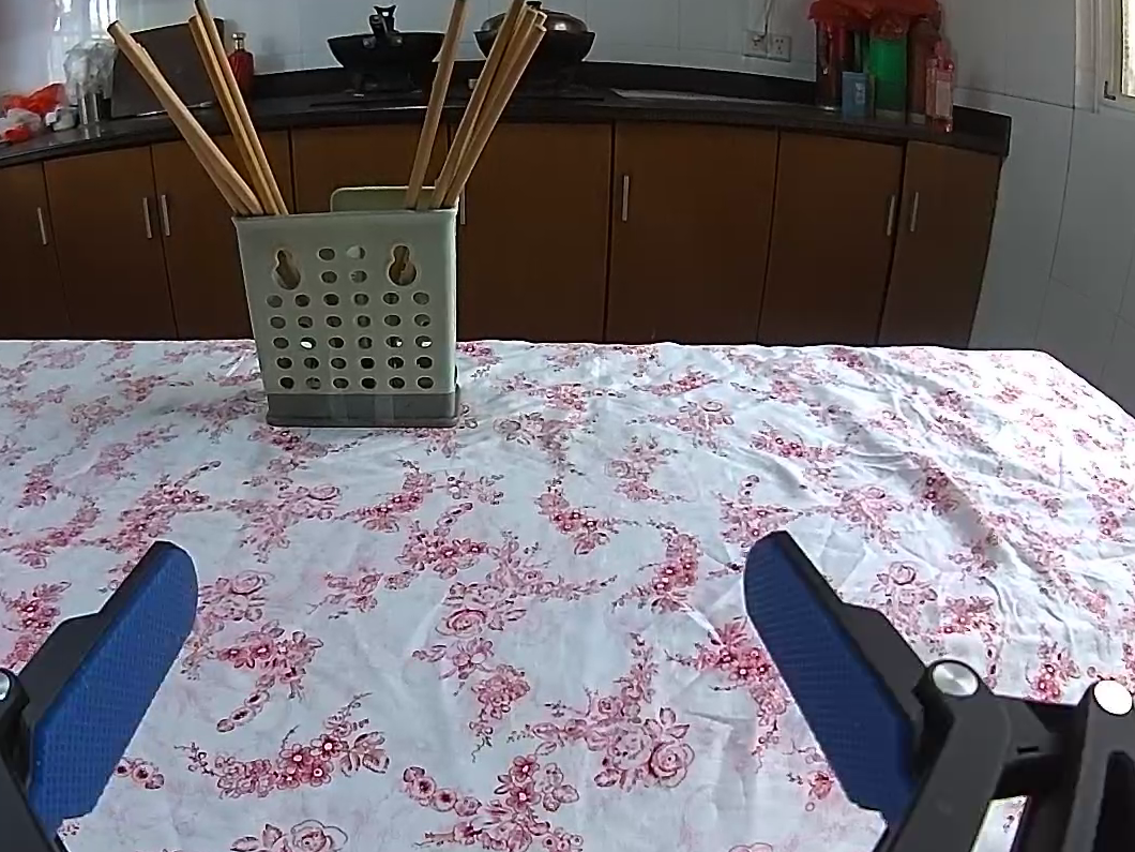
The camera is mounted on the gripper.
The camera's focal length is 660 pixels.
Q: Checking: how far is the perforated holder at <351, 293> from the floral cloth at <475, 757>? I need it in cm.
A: Close to 26.6 cm.
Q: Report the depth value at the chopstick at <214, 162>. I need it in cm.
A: Depth: 34.0 cm.
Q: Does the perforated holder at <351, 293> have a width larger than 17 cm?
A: no
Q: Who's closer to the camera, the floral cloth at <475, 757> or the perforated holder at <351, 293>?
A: Looks like the floral cloth.
